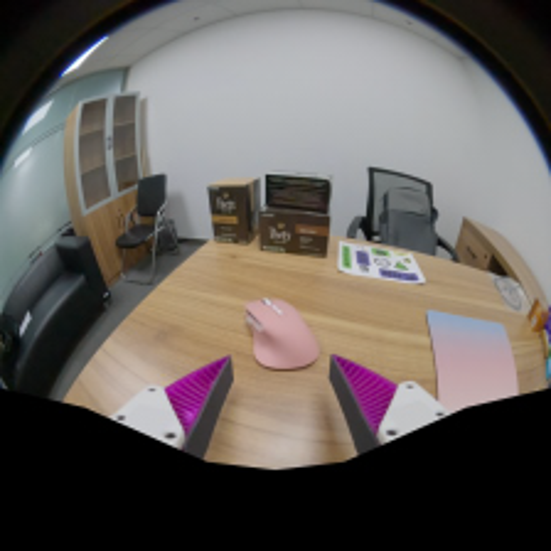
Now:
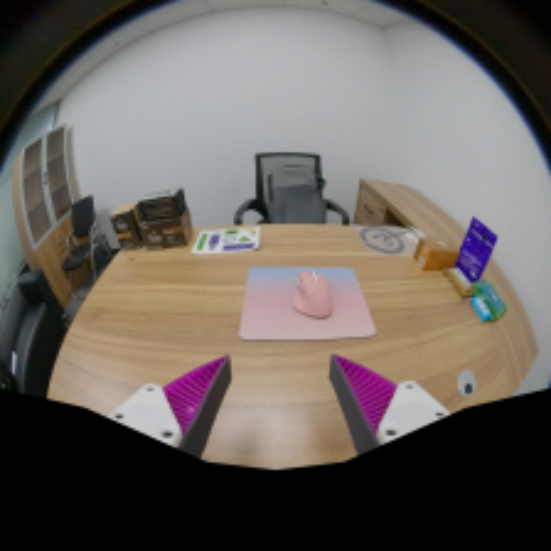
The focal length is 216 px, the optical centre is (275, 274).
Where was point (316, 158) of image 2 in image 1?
[427, 186]
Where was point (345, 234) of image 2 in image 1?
[484, 281]
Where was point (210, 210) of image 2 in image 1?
hidden
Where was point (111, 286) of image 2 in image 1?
[198, 291]
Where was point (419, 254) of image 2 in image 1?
[533, 314]
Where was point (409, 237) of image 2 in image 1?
[520, 292]
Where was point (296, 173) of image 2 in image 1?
[412, 198]
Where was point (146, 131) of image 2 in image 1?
[238, 118]
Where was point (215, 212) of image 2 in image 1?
hidden
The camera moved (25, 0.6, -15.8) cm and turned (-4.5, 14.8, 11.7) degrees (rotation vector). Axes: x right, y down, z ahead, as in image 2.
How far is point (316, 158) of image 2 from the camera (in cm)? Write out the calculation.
In image 1: (427, 186)
Lens distortion: too large to triangulate
Depth ≈ 125.3 cm
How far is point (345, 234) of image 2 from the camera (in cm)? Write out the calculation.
In image 1: (484, 281)
Lens distortion: too large to triangulate
Depth ≈ 67.2 cm
